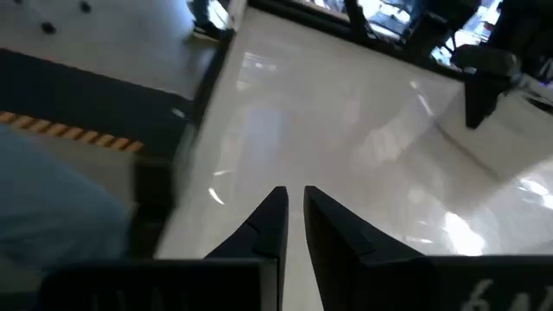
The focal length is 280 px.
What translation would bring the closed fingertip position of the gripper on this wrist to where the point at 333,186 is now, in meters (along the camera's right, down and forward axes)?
(0.042, 0.010, 0.157)

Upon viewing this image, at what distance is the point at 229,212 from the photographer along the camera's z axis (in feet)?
0.696

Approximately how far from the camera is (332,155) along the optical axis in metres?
0.297

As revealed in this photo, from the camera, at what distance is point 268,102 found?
12.88 inches

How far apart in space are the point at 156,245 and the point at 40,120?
50.45 inches

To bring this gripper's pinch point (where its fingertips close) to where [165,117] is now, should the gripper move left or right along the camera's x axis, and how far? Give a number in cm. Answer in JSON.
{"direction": "left", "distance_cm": 8.1}

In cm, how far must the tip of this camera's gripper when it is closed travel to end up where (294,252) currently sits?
11.1

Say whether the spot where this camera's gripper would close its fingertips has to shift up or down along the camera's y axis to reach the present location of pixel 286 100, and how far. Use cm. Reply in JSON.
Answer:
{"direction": "up", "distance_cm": 8.5}

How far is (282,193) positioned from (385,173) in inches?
9.33

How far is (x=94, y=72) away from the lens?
1.382 m

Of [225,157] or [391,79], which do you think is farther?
[391,79]

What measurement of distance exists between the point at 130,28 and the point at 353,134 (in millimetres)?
1901

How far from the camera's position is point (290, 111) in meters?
0.327

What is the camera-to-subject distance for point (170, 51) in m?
1.707

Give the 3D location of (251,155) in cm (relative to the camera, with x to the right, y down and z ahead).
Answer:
(-2.3, 0.0, 26.0)

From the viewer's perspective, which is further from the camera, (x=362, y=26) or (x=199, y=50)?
(x=199, y=50)

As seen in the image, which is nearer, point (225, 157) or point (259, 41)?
point (225, 157)

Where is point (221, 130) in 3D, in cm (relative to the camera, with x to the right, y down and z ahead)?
(-5.2, -2.4, 27.0)

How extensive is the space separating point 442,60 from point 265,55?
15.51 inches

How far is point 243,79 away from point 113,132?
1056 mm

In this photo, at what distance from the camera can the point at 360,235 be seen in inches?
2.73

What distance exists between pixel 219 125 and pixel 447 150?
12.08 inches

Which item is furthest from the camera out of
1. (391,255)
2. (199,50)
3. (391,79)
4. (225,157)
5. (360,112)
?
(199,50)

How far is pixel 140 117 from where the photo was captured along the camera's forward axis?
50.51 inches

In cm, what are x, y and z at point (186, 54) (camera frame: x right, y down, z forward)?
(-55.3, -61.9, 172.7)

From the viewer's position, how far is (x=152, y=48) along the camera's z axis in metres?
1.670

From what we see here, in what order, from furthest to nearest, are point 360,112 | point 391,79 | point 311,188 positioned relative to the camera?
point 391,79
point 360,112
point 311,188
